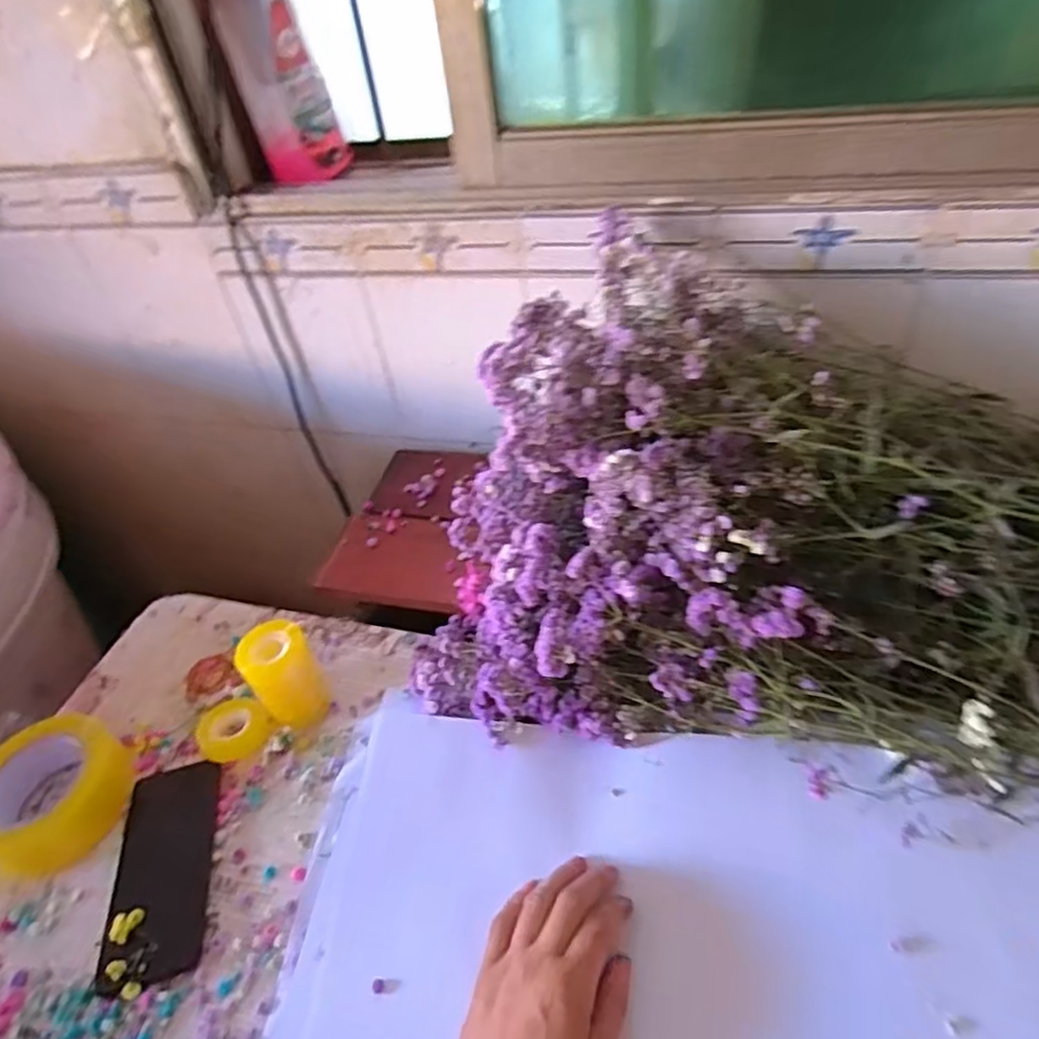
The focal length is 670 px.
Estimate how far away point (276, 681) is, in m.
0.59
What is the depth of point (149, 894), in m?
0.53
